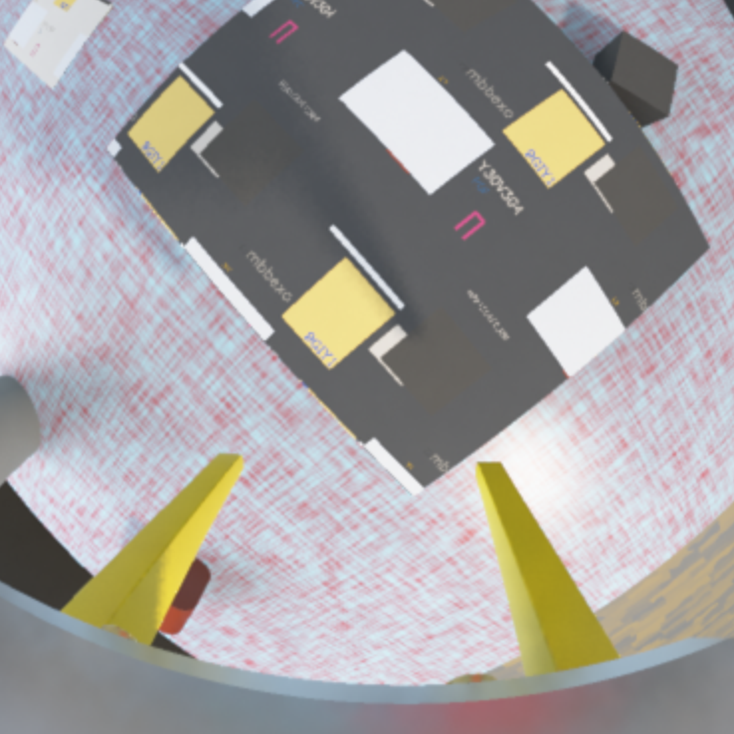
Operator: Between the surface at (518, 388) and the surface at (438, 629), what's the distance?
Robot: 6.5 in
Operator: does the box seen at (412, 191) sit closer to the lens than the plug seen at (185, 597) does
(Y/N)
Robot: Y
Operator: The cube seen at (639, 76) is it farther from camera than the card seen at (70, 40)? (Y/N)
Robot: N
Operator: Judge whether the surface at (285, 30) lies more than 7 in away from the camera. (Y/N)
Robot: N
